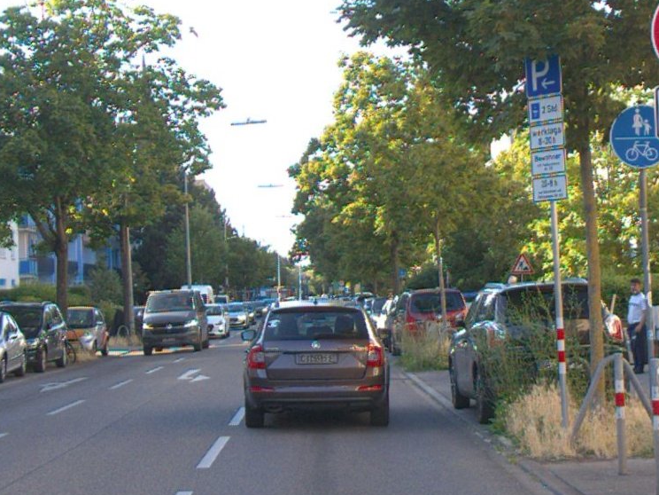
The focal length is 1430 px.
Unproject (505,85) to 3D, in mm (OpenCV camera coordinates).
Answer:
(1885, -1653, 15382)

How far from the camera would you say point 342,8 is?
16.2 metres

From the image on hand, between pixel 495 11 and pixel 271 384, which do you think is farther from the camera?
pixel 271 384

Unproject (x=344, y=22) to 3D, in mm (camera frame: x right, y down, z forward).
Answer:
(166, -2404, 16140)

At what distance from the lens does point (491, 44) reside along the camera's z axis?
13072mm

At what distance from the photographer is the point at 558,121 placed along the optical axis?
525 inches

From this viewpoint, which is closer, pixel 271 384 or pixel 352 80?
pixel 271 384

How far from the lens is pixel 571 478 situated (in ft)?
37.4

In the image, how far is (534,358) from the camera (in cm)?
1602

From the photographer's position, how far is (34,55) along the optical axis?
39.2 meters

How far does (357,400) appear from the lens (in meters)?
15.9

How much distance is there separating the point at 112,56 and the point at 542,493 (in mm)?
33019

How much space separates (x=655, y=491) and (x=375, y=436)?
561 centimetres

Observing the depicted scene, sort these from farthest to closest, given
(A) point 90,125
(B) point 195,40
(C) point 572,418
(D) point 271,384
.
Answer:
(B) point 195,40 > (A) point 90,125 > (D) point 271,384 > (C) point 572,418

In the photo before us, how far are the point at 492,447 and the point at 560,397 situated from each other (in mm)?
824

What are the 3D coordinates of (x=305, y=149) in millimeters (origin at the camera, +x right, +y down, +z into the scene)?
(-897, -3492, 53631)

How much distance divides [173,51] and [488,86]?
87.9 feet

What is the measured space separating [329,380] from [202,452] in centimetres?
215

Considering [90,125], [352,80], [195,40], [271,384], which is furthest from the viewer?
[352,80]

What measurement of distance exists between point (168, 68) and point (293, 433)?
2786 cm

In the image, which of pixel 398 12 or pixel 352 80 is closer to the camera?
pixel 398 12

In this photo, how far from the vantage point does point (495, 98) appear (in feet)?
53.8

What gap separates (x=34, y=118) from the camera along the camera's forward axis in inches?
1505
